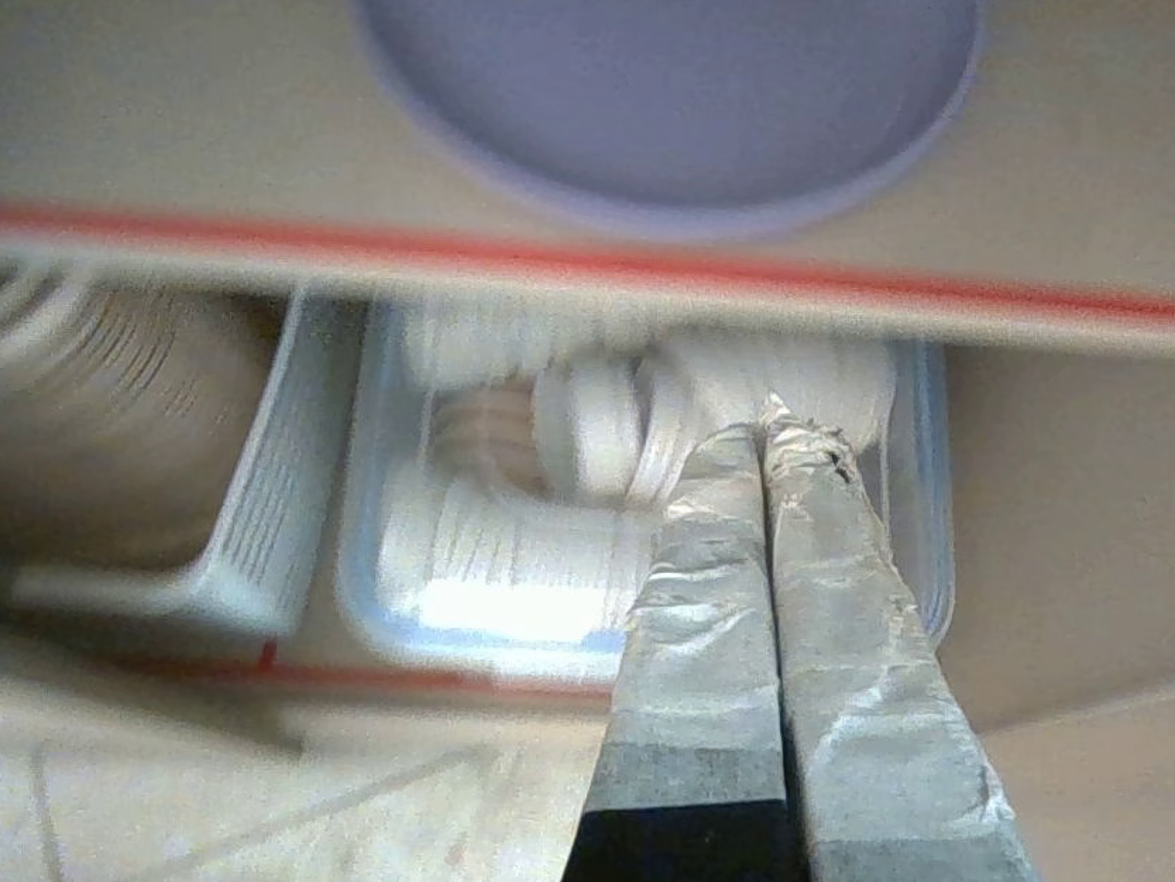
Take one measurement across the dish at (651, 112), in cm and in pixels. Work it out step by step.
True size ≈ 16.9 cm
Edges: (409, 112), (958, 112)
Apparent size = 958 − 409 = 549 px
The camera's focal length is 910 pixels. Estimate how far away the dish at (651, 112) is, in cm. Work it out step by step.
Depth = focal length × true size ÷ apparent size = 910 × 16.9 ÷ 549 = 28.0 cm
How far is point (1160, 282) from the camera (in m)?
0.286
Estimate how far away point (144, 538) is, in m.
0.463
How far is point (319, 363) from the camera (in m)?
0.539
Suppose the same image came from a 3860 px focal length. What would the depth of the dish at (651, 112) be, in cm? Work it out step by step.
Depth = focal length × true size ÷ apparent size = 3860 × 16.9 ÷ 549 = 118.8 cm
